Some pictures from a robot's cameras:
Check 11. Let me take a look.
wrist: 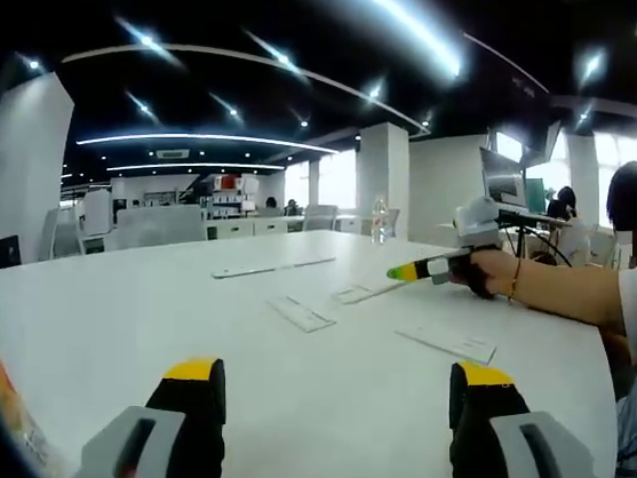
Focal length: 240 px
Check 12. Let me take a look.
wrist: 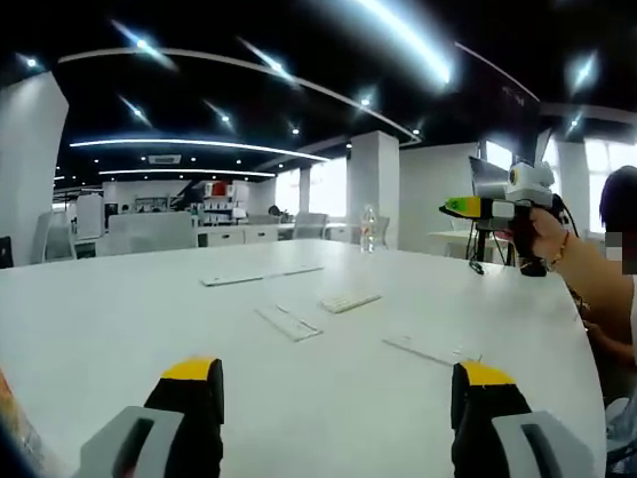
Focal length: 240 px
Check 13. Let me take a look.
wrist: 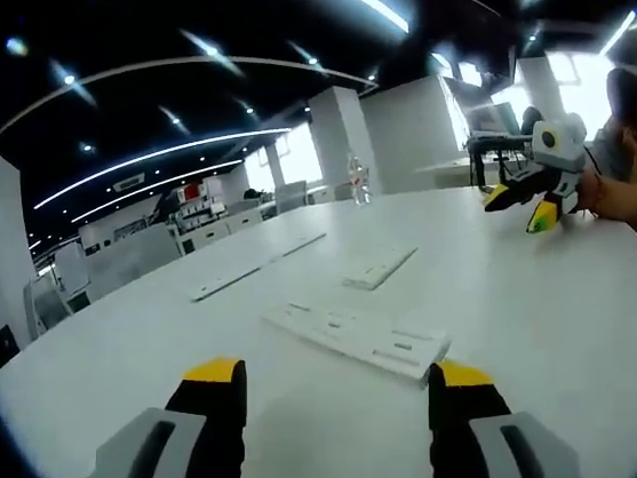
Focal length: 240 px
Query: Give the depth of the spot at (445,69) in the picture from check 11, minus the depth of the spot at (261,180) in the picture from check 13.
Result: -3.65 metres
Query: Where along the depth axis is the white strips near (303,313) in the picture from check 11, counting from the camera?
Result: approximately 0.29 metres
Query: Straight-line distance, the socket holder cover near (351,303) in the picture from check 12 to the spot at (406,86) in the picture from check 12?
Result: approximately 3.43 metres
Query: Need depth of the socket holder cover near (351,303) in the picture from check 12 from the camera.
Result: approximately 0.35 metres
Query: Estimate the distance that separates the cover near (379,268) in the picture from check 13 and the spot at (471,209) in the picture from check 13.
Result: approximately 0.28 metres
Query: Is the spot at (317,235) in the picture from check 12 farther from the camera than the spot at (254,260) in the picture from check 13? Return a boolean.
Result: true
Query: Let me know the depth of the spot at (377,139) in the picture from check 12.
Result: approximately 4.17 metres
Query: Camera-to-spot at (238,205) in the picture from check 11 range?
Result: approximately 5.29 metres
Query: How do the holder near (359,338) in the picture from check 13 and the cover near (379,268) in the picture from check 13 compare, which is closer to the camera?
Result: the holder
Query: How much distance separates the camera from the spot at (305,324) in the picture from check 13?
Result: approximately 0.20 metres
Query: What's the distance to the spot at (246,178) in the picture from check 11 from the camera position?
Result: approximately 5.76 metres
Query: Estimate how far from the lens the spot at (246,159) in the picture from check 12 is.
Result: approximately 6.02 metres
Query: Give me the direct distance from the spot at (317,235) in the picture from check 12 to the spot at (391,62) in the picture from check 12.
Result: approximately 2.31 metres
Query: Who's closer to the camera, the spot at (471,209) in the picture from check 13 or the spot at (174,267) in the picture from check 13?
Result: the spot at (471,209) in the picture from check 13
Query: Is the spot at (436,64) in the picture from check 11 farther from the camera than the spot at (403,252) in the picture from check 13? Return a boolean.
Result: true
